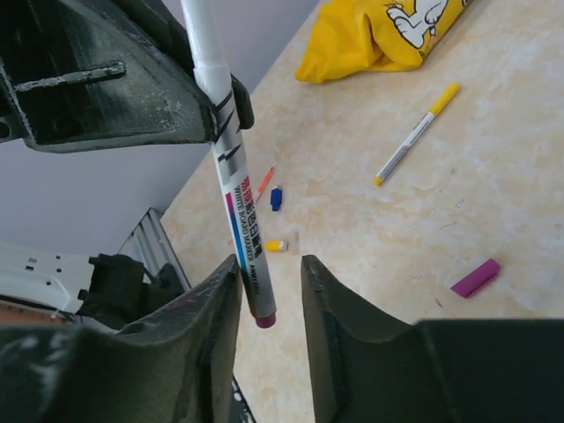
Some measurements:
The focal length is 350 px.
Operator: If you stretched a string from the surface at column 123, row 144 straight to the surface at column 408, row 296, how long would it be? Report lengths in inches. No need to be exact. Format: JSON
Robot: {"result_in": 11}
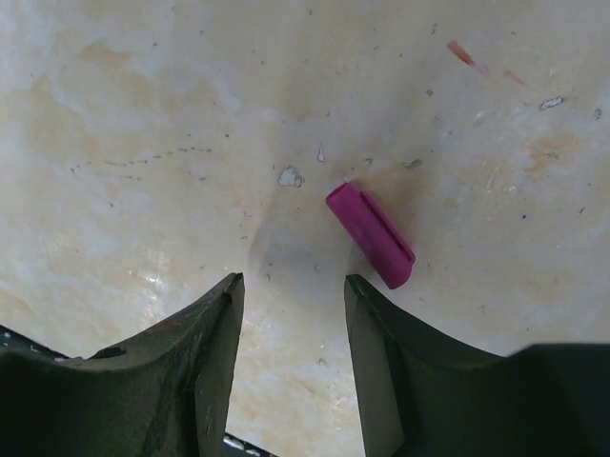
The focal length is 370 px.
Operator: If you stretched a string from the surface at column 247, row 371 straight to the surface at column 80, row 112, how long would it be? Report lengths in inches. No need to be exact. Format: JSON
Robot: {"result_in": 6}
